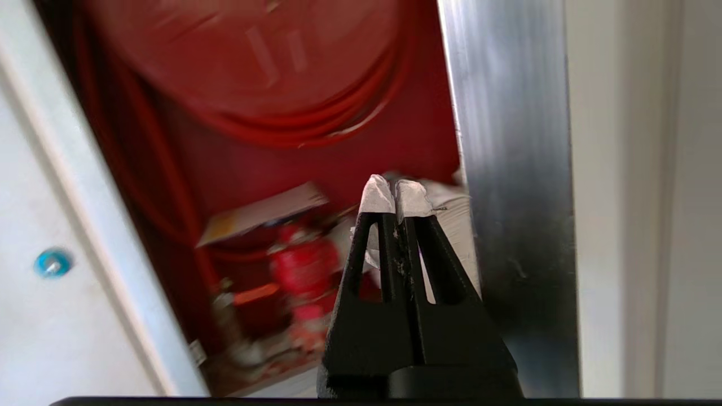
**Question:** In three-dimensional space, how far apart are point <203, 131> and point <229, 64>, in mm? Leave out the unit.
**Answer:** 161

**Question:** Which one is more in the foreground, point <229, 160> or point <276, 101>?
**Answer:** point <276, 101>

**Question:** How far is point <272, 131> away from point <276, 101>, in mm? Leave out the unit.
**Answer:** 57

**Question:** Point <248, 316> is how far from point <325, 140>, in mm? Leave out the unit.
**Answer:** 342

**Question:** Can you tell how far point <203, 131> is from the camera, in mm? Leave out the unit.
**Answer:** 607

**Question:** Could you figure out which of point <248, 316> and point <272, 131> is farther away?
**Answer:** point <248, 316>

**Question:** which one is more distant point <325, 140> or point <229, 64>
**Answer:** point <325, 140>

